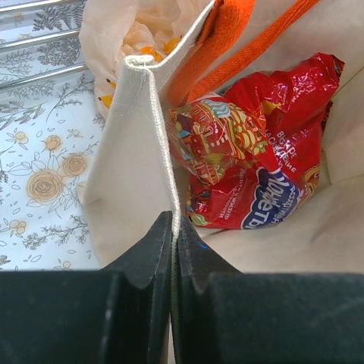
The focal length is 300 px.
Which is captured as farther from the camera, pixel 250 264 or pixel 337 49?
pixel 250 264

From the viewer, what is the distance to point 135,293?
0.041 m

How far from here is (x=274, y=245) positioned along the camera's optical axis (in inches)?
14.03

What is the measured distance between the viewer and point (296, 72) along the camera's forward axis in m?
0.284

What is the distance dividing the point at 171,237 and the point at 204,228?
9.78 inches

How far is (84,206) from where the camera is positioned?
0.326 m

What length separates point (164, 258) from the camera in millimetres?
88

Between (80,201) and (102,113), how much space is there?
0.117m

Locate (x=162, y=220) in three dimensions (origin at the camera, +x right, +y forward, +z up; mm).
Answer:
(-8, 128, -17)

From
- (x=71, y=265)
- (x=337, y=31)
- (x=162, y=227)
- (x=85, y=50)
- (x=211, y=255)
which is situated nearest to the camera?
(x=211, y=255)

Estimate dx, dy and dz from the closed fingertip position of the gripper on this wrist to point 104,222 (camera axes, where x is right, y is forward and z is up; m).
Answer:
(-0.078, 0.163, -0.023)

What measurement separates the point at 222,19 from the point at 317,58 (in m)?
0.174

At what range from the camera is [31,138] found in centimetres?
35.0

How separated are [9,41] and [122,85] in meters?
0.351

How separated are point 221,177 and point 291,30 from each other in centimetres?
15.1

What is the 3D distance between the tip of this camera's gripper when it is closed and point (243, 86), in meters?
0.186

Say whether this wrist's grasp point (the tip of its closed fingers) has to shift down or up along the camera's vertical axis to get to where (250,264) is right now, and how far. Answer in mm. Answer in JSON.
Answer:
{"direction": "down", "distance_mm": 77}

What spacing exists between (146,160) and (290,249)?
25.2cm

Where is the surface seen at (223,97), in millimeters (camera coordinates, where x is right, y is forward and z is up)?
(40, 288, 81)

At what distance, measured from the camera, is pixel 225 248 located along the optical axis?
350 mm

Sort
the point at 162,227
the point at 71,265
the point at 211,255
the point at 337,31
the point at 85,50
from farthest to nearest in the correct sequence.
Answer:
the point at 85,50 → the point at 71,265 → the point at 337,31 → the point at 162,227 → the point at 211,255

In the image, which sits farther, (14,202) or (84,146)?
(84,146)

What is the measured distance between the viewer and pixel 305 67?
0.285 m

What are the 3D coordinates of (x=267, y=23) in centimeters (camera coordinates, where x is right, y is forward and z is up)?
(7.7, 26.9, 14.4)

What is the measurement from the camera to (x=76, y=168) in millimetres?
349

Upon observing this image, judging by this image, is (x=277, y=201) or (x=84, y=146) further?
(x=84, y=146)

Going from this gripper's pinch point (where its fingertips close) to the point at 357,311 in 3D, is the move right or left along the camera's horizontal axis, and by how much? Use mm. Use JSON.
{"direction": "right", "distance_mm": 22}
